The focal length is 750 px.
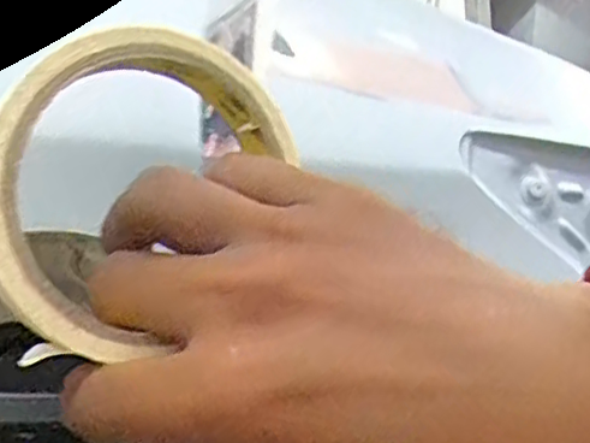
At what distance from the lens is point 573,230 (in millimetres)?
501

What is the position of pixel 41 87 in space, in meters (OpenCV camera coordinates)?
(-0.065, -0.034, 0.195)

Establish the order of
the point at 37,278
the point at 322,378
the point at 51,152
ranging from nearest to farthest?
the point at 322,378 → the point at 37,278 → the point at 51,152

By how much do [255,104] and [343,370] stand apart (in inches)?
3.56

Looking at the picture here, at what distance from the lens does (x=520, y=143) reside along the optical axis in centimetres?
46.9

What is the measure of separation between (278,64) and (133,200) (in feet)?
0.63

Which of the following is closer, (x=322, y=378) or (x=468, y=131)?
(x=322, y=378)

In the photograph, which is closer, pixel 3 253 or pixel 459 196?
pixel 3 253

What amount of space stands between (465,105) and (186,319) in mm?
291

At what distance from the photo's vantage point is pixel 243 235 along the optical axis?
0.20 meters

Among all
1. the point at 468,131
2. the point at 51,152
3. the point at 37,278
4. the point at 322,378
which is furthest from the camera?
the point at 468,131

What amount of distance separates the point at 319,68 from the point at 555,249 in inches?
7.58

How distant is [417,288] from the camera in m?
0.20

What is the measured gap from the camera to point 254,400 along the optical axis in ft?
0.58

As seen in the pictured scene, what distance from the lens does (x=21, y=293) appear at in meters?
0.19

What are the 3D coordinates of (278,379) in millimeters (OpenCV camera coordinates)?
(-4, 37, 175)

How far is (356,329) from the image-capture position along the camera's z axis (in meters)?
0.18

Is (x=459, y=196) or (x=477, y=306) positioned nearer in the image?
(x=477, y=306)

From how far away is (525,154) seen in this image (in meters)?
0.47

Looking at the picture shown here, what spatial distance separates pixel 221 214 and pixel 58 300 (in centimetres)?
4.7

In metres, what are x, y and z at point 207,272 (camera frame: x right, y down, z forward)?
(-0.023, 0.013, 0.196)

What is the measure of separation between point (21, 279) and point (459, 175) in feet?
0.96

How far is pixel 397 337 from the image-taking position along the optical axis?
18.4 cm
